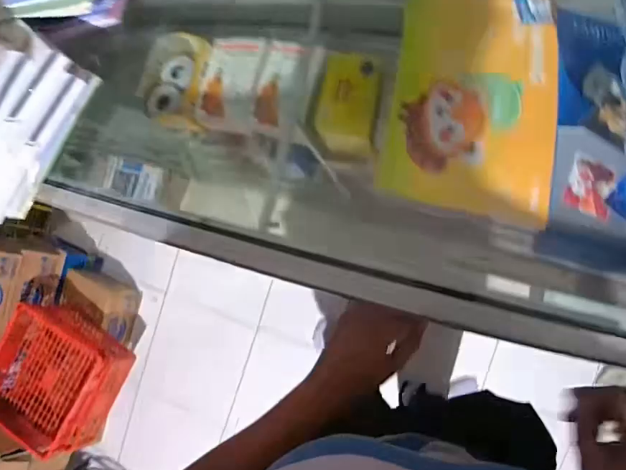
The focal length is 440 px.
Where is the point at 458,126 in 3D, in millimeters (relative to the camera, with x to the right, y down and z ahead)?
(165, -115, 461)

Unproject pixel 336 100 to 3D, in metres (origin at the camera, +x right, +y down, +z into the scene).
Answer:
(0.037, -0.186, 0.602)

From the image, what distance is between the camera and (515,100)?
45.1cm

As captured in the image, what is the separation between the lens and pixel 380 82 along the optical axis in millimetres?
604

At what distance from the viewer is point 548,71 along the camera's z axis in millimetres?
438

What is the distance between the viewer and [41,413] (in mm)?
1347

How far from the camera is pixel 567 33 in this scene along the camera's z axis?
43.0cm

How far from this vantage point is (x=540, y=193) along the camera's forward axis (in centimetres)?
43.3

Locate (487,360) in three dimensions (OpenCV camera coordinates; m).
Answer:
(0.570, 0.396, 1.299)

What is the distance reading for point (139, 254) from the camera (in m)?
1.71

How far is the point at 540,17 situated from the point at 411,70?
188 mm

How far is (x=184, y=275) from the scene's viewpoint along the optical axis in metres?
1.61

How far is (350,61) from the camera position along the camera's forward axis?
601mm
